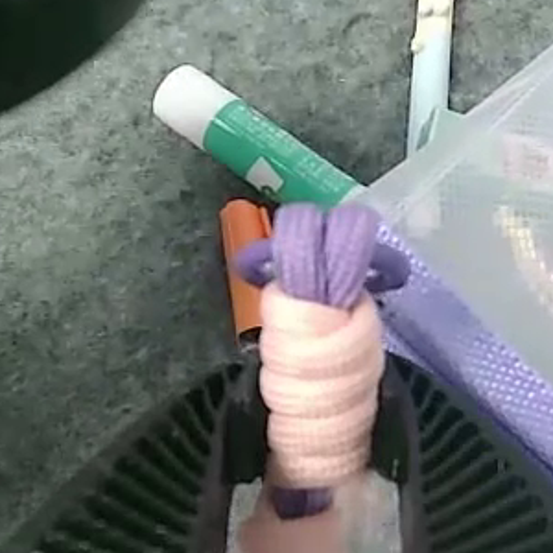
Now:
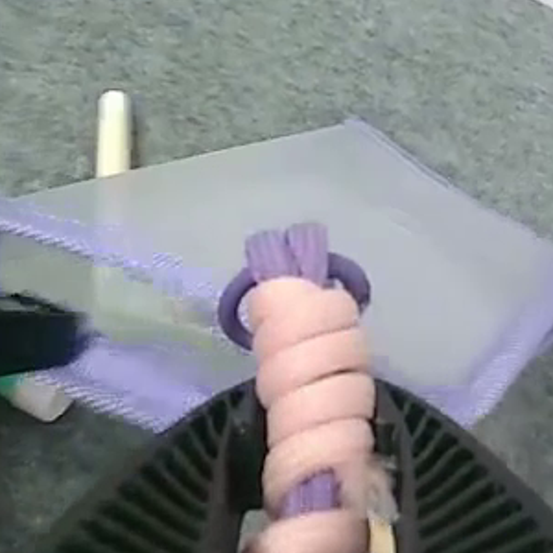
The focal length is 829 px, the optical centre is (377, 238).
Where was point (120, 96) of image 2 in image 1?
out of view
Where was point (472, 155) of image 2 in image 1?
out of view
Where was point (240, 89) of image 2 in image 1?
out of view
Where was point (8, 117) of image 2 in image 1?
out of view
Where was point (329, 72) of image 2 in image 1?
out of view
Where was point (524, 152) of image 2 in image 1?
out of view
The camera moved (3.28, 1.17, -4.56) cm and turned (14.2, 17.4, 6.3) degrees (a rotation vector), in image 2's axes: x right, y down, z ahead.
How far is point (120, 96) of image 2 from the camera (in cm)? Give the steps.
Match in image 1: out of view, so can't triangulate
Depth: about 36.4 cm
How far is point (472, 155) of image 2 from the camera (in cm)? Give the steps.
Match in image 1: out of view, so can't triangulate
Depth: about 40.2 cm
